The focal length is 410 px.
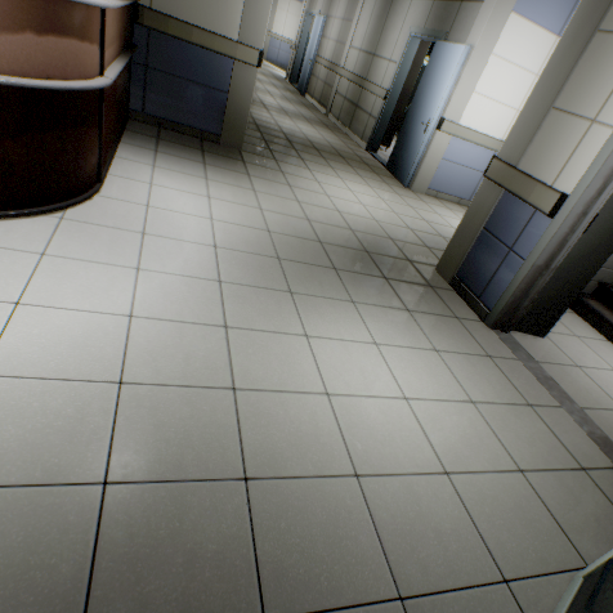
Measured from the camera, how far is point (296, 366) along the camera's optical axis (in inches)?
89.7

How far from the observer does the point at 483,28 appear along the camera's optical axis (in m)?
6.03

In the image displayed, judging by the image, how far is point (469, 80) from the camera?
6373 millimetres

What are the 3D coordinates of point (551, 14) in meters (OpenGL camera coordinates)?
(3.48, 4.09, -6.16)

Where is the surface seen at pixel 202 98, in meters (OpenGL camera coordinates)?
(-1.26, 2.51, -5.33)

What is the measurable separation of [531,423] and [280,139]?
6.06 m

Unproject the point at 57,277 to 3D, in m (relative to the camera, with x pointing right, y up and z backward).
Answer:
(-1.35, 0.15, -2.29)

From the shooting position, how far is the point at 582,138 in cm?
301

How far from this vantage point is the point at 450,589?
1.44 m

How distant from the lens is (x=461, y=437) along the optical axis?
7.21ft

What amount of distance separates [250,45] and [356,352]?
4266 millimetres

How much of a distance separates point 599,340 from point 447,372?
2479 millimetres

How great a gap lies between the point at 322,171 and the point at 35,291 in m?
4.78

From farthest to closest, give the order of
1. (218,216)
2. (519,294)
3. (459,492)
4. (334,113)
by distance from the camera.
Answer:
(334,113) → (218,216) → (519,294) → (459,492)

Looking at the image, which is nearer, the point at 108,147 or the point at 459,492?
the point at 459,492

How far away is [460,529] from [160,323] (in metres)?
1.77

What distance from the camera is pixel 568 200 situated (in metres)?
2.98

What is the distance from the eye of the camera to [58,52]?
2495 mm

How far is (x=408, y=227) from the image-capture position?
208 inches

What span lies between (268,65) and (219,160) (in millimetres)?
16879

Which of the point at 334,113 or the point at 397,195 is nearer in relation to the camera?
the point at 397,195

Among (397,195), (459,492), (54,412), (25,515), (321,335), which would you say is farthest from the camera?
(397,195)
